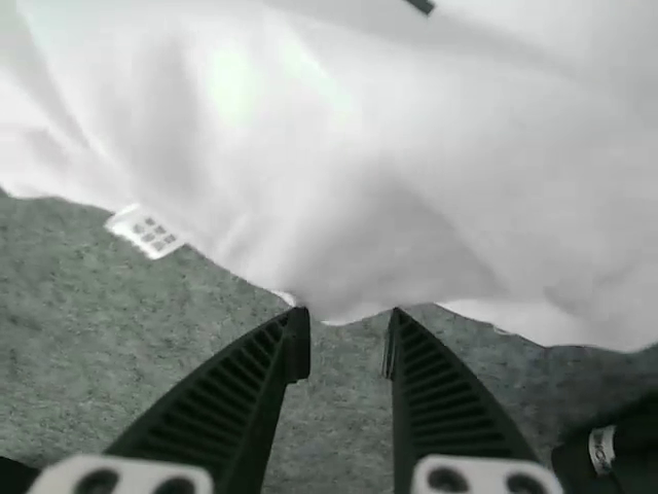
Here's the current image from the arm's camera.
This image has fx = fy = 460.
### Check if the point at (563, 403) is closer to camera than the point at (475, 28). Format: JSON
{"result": false}

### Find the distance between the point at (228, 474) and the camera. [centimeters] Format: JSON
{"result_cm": 7.6}

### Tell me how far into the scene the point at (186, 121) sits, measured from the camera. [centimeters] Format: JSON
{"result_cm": 13.0}

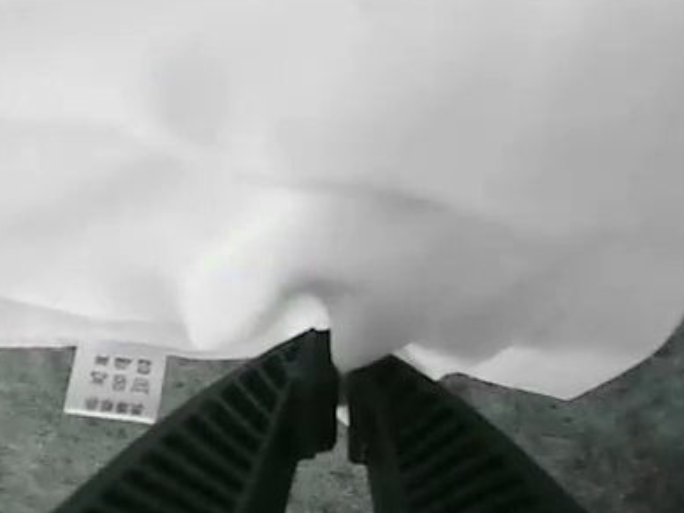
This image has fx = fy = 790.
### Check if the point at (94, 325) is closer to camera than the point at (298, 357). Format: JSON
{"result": false}

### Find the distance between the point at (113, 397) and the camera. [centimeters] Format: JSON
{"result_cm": 17.4}

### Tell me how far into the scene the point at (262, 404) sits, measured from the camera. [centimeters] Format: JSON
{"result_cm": 11.3}

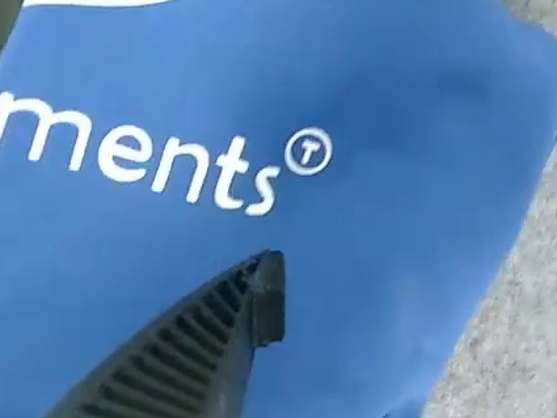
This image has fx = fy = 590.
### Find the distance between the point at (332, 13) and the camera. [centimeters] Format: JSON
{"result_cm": 16.2}

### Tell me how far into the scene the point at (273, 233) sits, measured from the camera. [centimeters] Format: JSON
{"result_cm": 16.5}

